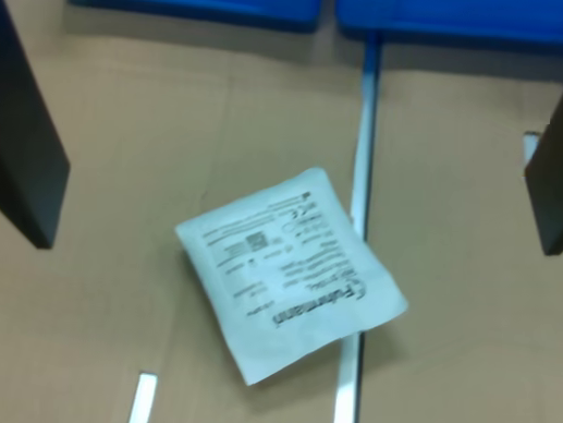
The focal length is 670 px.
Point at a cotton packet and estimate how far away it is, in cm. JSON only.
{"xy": [291, 273], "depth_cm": 28.1}
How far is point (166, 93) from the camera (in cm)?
36.6
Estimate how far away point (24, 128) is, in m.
0.104
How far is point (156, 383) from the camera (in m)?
0.285
